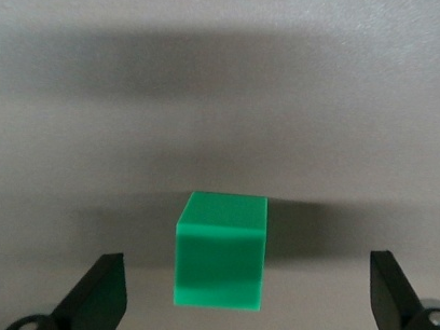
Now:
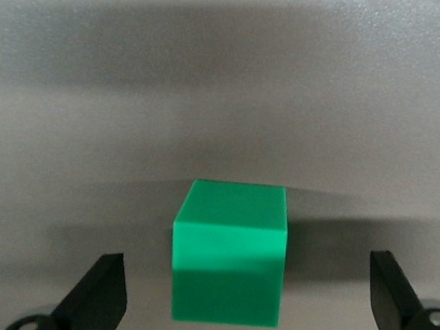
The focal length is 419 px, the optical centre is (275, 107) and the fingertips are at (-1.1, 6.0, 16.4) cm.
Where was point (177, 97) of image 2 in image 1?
[178, 111]
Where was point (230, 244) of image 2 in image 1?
[224, 242]
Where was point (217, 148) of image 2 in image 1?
[215, 154]
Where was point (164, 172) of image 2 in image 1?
[167, 174]
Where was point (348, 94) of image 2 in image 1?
[337, 107]
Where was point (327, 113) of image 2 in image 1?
[317, 123]
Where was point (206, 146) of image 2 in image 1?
[205, 152]
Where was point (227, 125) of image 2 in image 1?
[224, 135]
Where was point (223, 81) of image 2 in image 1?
[221, 98]
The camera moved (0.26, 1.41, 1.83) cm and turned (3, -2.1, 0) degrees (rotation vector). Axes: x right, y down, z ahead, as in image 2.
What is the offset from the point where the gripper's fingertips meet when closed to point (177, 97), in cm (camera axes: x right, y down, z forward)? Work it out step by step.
Match in image 1: (178, 111)
Lens distortion: small
Without the rotation = (178, 111) rotated by (-3, 2.1, 0) degrees = (194, 133)
Disparity in y = 133 - 97 = 36 px
Pixels from centre = 133 - 107 = 26 px
Depth = (focal length * move down - pixels from centre * move ahead) / disparity = (419 * 1.41 - 26 * 1.83) / 36 = (590.79 - 47.58) / 36 = 543.21 / 36 = 15.1 cm
Right of the camera = (x - centre x) * depth / focal length = (177 - 275) * 15.1 / 419 = -3.5 cm
Down from the camera = (y - centre y) * depth / focal length = (97 - 107) * 15.1 / 419 = -0.4 cm
From the fingertips = (right, down, depth) - fingertips = (-3.5, -0.4, 15.1) - (-1.1, 6.0, 16.4) = (-2.4, -6.4, -1.3) cm
Is that point where the fingertips would close? no
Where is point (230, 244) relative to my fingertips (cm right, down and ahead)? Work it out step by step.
Match in image 1: (224, 242)
Lens distortion: small
Without the rotation = (224, 242) rotated by (-3, 2.1, 0) degrees = (239, 266)
Disparity in y = 266 - 244 = 22 px
Pixels from centre = 266 - 107 = 159 px
Depth = (focal length * move down - pixels from centre * move ahead) / disparity = (419 * 1.41 - 159 * 1.83) / 22 = (590.79 - 290.97) / 22 = 299.82 / 22 = 13.6 cm
Right of the camera = (x - centre x) * depth / focal length = (230 - 275) * 13.6 / 419 = -1.5 cm
Down from the camera = (y - centre y) * depth / focal length = (244 - 107) * 13.6 / 419 = 4.4 cm
From the fingertips = (right, down, depth) - fingertips = (-1.5, 4.4, 13.6) - (-1.1, 6.0, 16.4) = (-0.4, -1.6, -2.8) cm
Is that point where the fingertips would close? no
